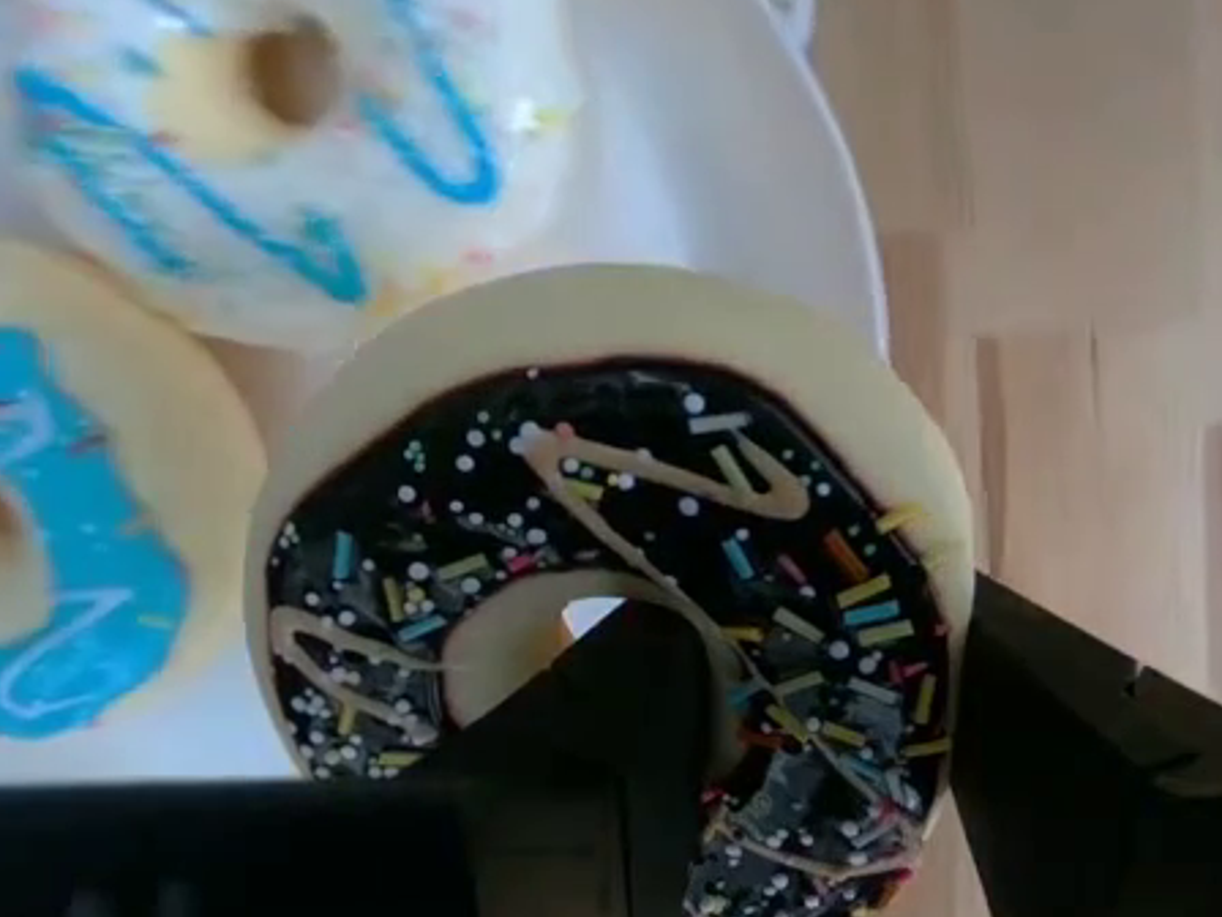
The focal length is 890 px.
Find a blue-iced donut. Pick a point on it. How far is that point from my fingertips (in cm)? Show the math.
Where the fingertips would meet: at (828, 592), depth ~ 10.9 cm
Blue-iced donut: at (31, 386), depth ~ 11.9 cm
Forward = object depth - fingertip depth = 11.9 - 10.9 = 1.0 cm
Right of the fingertips ~ -10.6 cm
Down from the fingertips ~ -2.6 cm
Total distance = sqrt(forward**2 + right**2 + down**2) = sqrt(1.0**2 + (-10.6)**2 + (-2.6)**2) = 11.0 cm
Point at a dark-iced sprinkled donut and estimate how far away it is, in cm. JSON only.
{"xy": [631, 465], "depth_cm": 7.5}
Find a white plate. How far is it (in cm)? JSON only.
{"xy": [716, 189], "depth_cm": 15.4}
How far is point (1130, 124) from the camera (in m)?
0.168
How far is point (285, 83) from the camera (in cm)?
12.6
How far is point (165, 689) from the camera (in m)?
0.137
